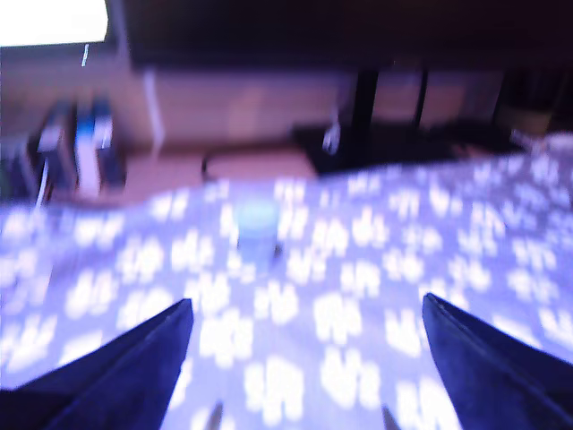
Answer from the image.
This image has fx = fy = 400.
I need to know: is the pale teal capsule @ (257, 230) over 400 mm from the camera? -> No.
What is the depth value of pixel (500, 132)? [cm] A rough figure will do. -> 54 cm.
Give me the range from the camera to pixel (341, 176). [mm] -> 404 mm.
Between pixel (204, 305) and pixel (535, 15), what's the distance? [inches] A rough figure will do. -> 17 in.
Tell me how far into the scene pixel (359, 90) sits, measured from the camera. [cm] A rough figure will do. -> 52 cm.
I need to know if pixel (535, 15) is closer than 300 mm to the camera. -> No.
